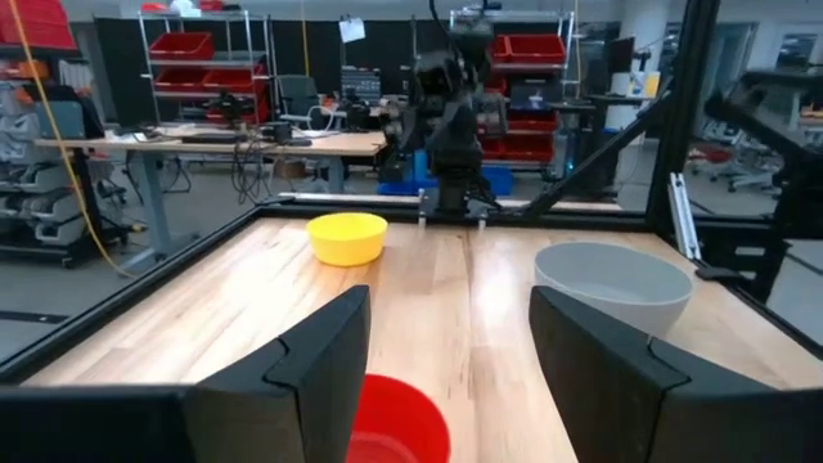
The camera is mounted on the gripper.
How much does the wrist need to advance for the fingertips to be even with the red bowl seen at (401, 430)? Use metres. ~0.141 m.
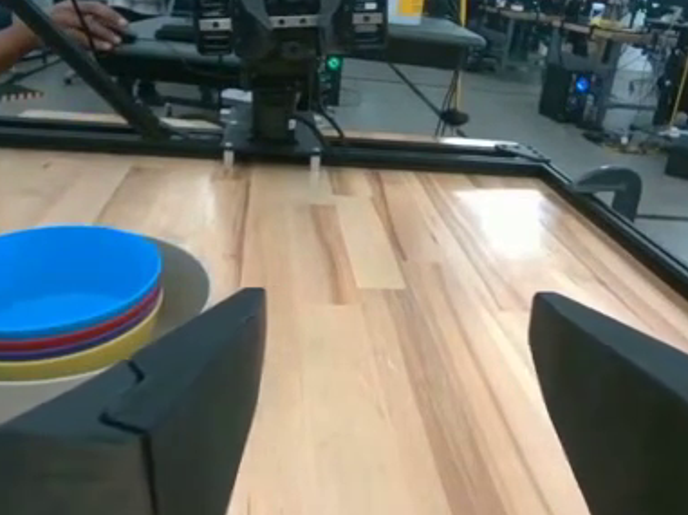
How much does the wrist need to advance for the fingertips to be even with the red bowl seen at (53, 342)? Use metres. ~0.132 m.
